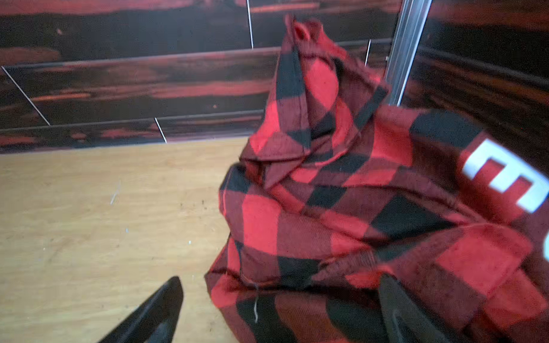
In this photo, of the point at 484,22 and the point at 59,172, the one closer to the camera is the point at 484,22.
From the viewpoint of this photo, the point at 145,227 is 0.267 metres away.
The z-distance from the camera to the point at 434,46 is 0.326 metres.
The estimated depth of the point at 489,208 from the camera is 0.111 metres.
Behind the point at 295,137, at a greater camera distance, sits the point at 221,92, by 0.225 metres.
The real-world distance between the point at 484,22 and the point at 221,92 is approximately 0.404 metres.
